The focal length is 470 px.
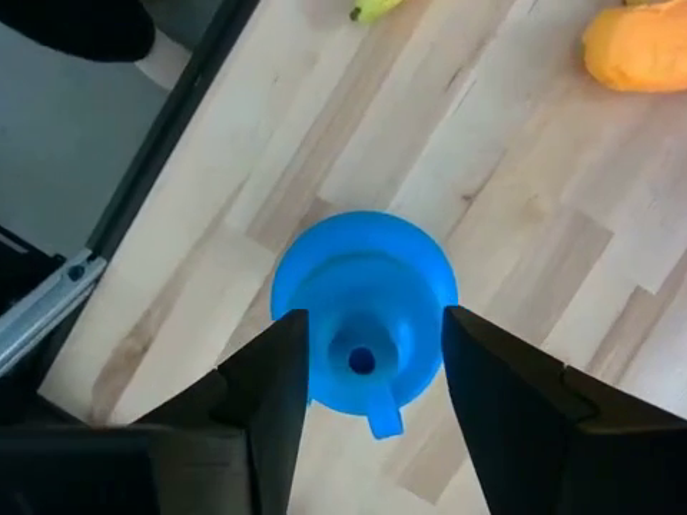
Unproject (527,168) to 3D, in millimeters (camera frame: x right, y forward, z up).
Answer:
(118, 298, 57)

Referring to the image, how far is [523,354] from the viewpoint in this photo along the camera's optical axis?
0.08m

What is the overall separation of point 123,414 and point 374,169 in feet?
0.79

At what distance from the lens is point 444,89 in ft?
0.97

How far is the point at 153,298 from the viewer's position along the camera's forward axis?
0.32 meters

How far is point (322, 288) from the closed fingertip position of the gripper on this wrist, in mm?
27

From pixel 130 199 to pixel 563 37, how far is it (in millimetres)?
299

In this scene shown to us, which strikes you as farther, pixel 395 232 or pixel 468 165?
pixel 468 165

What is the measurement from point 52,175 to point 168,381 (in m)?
1.07

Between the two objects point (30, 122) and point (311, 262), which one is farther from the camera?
point (30, 122)

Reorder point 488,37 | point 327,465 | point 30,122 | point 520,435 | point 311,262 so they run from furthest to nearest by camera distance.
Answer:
point 30,122 → point 327,465 → point 488,37 → point 311,262 → point 520,435

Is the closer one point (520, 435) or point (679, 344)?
point (520, 435)

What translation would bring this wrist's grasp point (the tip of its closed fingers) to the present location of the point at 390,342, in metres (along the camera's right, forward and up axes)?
(0.002, 0.006, -0.003)

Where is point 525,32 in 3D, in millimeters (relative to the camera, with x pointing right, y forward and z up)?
(115, 291, 142)

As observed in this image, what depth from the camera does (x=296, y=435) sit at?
3.56 inches

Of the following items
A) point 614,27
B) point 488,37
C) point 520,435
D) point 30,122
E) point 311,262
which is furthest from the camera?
point 30,122

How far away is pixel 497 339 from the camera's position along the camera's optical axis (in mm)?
86

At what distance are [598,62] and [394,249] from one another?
191 mm

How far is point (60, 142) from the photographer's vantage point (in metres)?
1.15

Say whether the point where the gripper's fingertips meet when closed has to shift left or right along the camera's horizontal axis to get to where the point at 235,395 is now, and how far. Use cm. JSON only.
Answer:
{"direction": "left", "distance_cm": 2.5}

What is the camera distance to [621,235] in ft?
0.98

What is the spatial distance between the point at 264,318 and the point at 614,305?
0.23m

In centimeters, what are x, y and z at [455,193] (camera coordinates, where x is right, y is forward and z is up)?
(7.2, 30.1, 4.1)

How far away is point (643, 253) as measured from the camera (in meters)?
0.30

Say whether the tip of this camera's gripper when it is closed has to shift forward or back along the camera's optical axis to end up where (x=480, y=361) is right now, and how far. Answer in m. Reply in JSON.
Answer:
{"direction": "back", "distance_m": 0.025}

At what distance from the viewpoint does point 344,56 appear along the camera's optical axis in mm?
298

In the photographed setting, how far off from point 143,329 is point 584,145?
1.034 ft
